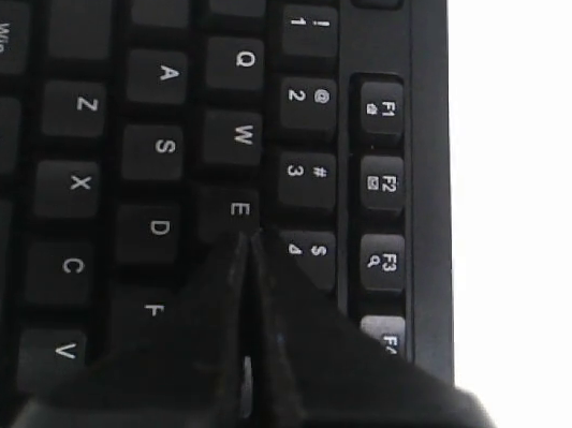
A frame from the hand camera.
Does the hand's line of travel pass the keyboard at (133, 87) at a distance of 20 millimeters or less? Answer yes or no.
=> no
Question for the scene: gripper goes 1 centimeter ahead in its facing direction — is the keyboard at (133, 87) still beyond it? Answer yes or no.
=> yes
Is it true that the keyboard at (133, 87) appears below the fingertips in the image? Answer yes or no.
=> no
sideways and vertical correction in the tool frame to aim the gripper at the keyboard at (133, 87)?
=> left 27 millimeters and up 43 millimeters
